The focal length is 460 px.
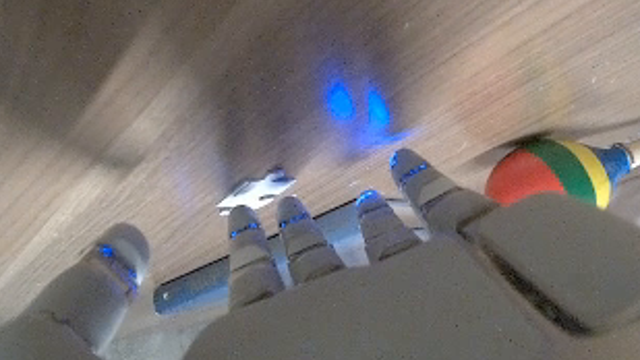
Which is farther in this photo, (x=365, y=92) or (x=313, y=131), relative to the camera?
(x=313, y=131)

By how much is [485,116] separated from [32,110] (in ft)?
0.588

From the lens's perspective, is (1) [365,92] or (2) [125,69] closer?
(2) [125,69]

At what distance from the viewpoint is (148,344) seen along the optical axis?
998mm

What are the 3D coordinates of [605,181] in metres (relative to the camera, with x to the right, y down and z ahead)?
(0.154, 0.000, 0.250)

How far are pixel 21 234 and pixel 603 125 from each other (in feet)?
1.048

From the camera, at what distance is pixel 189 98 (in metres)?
0.133

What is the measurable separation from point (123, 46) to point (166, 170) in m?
0.080

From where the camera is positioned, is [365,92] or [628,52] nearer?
[365,92]

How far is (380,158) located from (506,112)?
2.44 inches

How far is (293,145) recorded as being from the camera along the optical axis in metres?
0.187

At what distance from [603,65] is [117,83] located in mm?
183

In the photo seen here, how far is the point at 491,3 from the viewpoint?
0.409 feet

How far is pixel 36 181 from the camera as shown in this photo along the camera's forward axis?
159mm

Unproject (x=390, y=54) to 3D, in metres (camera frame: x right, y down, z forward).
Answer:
(0.021, -0.035, 0.138)

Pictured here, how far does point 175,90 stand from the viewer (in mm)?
127

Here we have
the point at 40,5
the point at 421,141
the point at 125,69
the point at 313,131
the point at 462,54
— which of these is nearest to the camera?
the point at 40,5

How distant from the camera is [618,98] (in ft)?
0.782

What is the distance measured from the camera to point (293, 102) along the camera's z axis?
0.497 ft

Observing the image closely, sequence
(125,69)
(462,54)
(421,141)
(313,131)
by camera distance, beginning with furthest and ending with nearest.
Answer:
(421,141) > (313,131) > (462,54) > (125,69)

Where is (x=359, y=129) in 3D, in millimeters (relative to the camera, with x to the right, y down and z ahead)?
(16, -19, 188)

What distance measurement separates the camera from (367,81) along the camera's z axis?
0.150 m

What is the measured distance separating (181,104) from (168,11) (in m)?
0.041
